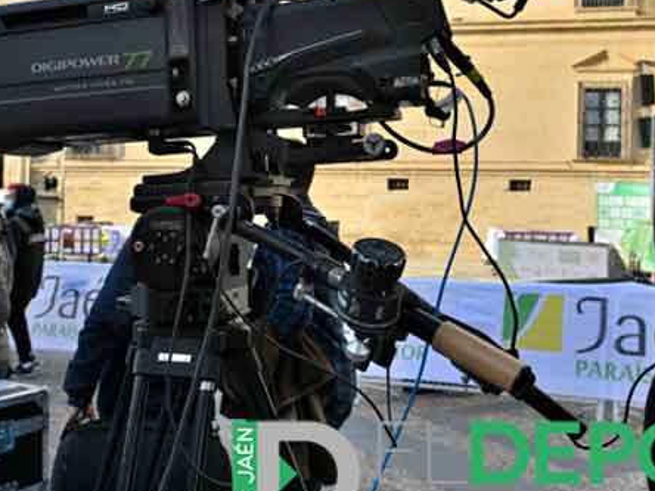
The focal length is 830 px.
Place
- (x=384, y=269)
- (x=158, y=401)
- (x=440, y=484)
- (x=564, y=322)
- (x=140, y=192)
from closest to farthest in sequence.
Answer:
(x=384, y=269) → (x=140, y=192) → (x=158, y=401) → (x=440, y=484) → (x=564, y=322)

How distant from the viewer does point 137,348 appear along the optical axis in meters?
1.69

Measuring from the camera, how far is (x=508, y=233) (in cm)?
1994

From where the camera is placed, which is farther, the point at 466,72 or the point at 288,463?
the point at 288,463

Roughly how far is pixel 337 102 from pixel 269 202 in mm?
269

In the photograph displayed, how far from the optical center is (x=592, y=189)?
22.7 metres

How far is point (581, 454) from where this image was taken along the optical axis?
471cm

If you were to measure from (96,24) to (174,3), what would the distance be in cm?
17

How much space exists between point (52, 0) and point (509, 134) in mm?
22458

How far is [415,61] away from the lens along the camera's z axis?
158cm

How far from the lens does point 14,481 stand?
2657mm

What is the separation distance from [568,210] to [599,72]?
389 centimetres

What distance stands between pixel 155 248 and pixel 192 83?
1.12ft

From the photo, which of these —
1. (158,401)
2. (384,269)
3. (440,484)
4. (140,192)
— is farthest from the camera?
(440,484)

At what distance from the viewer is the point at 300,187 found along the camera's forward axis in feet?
6.63

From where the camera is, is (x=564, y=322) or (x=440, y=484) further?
(x=564, y=322)

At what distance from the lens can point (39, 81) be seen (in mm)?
1683

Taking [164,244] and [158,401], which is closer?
[164,244]

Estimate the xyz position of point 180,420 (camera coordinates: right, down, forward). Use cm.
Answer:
(-27, 33, 155)

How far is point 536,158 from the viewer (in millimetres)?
23087

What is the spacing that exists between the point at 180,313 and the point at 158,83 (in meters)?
0.46

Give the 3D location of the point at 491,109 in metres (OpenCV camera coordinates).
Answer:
(0.35, -0.29, 1.77)

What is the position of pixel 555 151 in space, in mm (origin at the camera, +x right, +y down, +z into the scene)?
(6237, -2602, 22991)
